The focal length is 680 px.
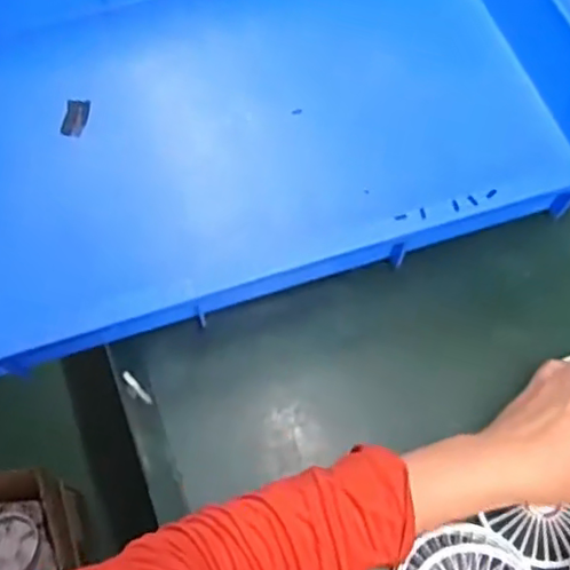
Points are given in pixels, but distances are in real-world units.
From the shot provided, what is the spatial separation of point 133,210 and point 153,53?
0.514 ft

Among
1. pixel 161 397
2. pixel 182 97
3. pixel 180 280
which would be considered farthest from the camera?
pixel 182 97

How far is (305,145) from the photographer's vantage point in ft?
1.95

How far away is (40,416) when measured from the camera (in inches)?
47.77

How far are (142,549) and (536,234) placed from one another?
1.279 ft

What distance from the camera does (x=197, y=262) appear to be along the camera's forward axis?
57.4 cm

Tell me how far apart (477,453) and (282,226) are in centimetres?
25.0

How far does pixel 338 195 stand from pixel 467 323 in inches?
5.91

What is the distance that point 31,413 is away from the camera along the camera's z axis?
121.1cm

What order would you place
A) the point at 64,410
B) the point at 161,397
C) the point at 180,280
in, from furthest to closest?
the point at 64,410, the point at 180,280, the point at 161,397

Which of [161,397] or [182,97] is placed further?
[182,97]

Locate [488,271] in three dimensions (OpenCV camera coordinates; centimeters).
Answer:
(16.6, -1.1, 56.8)

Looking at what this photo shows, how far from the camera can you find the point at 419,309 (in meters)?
0.57

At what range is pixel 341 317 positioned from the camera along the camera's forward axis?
1.845 feet

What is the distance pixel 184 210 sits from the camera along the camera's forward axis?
1.935ft

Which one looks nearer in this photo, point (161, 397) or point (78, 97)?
point (161, 397)

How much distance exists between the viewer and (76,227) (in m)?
0.58

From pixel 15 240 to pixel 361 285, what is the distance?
0.952ft

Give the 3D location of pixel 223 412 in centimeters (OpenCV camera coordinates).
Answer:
(-4.8, 9.8, 52.0)

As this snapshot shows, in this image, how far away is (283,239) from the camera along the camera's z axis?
1.888ft

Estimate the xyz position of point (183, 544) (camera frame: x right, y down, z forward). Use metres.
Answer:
(-0.059, 0.151, 0.391)

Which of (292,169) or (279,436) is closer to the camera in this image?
(279,436)

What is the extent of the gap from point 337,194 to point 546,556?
1.023ft
